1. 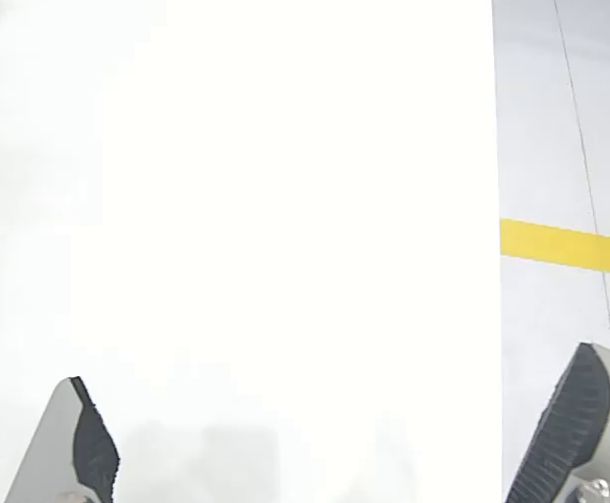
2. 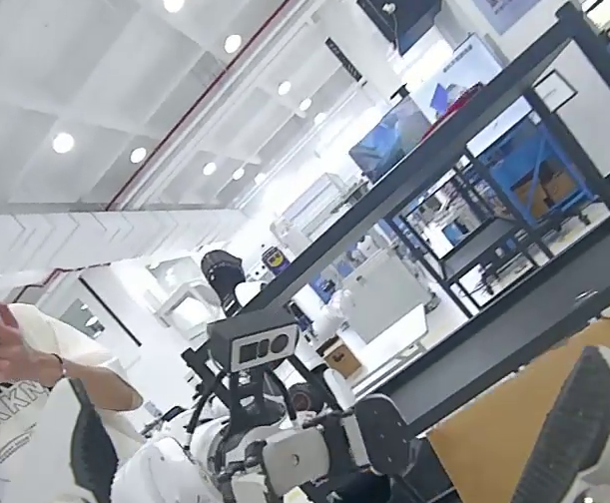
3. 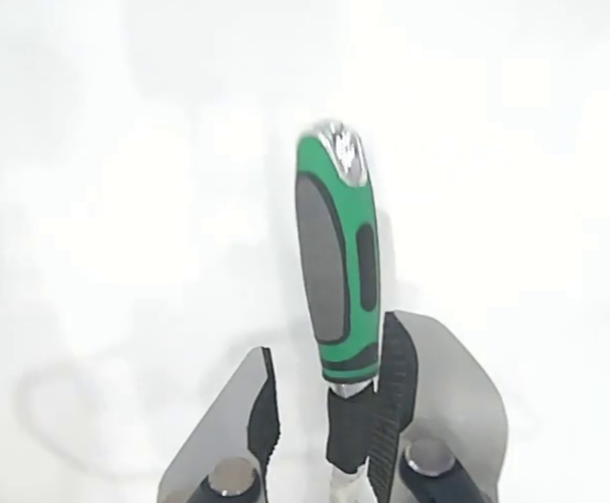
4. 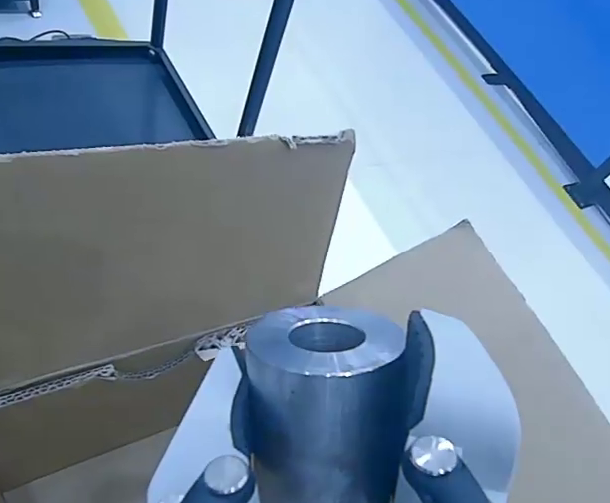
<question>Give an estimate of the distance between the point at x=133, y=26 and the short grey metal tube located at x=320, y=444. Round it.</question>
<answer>76 inches</answer>
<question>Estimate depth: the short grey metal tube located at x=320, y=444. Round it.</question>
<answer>4 inches</answer>
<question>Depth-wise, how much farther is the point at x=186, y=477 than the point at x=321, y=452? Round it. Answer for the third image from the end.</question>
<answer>3 inches</answer>
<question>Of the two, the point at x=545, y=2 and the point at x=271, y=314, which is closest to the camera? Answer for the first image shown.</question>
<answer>the point at x=271, y=314</answer>
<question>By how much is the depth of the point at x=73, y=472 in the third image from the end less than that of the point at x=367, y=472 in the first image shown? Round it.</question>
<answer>5 inches</answer>
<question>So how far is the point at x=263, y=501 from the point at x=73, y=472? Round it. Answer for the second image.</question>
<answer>10 inches</answer>
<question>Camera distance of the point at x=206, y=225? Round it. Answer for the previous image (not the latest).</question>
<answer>7 inches</answer>
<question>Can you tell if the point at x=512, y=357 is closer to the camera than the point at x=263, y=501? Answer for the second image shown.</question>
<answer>nope</answer>
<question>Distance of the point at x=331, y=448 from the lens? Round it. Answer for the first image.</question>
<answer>9 inches</answer>
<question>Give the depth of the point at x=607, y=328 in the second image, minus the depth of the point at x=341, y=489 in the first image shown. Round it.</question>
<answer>5 inches</answer>
